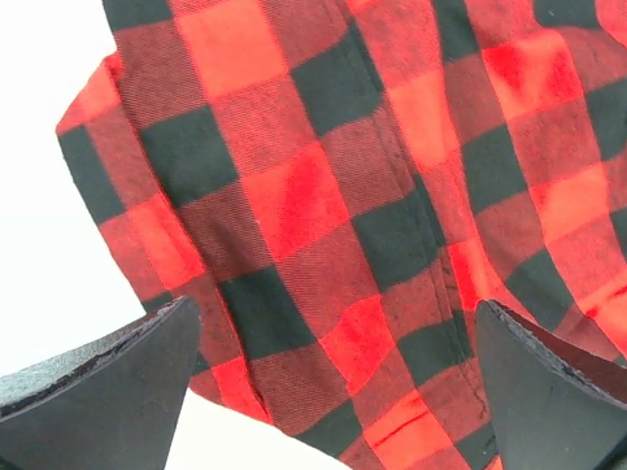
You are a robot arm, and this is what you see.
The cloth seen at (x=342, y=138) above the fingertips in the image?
Yes.
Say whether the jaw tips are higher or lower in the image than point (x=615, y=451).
Higher.
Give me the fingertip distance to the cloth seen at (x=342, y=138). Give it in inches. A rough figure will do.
Approx. 4in.
